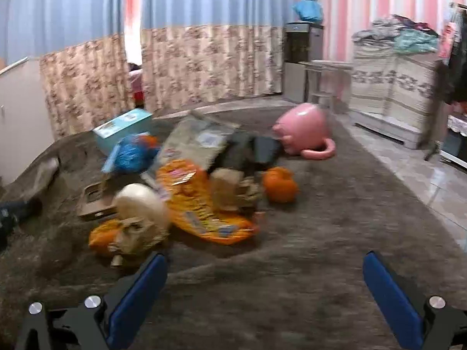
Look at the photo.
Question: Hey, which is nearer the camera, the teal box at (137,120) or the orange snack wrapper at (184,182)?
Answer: the orange snack wrapper

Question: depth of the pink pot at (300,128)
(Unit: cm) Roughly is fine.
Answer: 36 centimetres

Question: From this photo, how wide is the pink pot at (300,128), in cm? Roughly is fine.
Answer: 8 centimetres

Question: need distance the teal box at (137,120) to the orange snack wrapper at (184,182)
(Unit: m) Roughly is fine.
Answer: 0.24 metres

